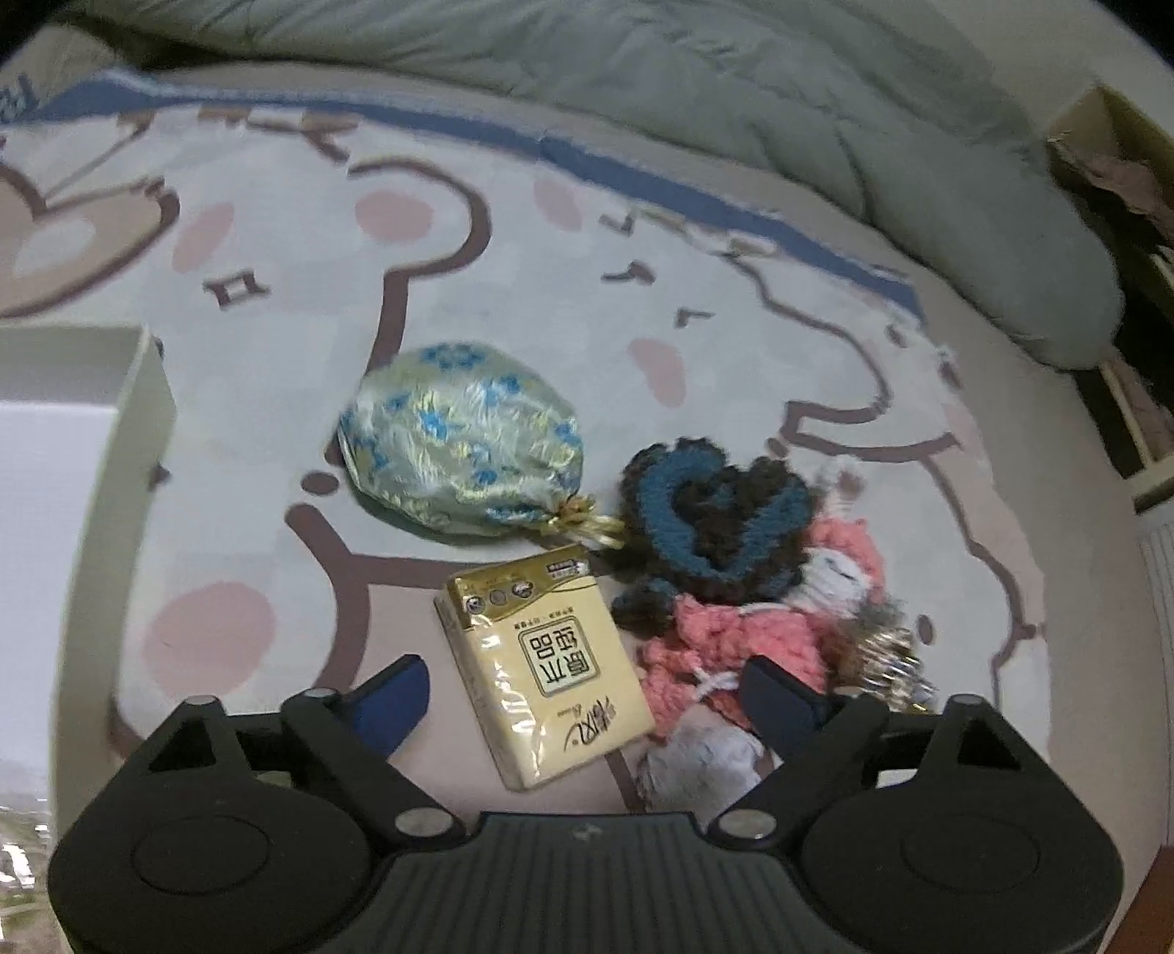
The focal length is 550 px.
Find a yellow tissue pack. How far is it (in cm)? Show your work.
Location: (547, 661)
Edge pixels: (504, 564), (583, 763)
Apparent span = √((583 - 504)² + (763 - 564)²) = 214 px
Actual span ≈ 7.0 cm
Depth = focal length · actual span / apparent span = 550 · 7.0 / 214 = 18.0 cm
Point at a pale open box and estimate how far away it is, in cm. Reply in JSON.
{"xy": [140, 441], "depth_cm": 13.9}
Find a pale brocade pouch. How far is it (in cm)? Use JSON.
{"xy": [463, 441], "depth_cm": 18.7}
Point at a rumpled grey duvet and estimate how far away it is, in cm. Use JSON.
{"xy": [734, 89], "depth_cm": 40.1}
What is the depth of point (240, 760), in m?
0.07
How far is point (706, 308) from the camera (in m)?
0.31
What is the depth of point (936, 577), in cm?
30.0
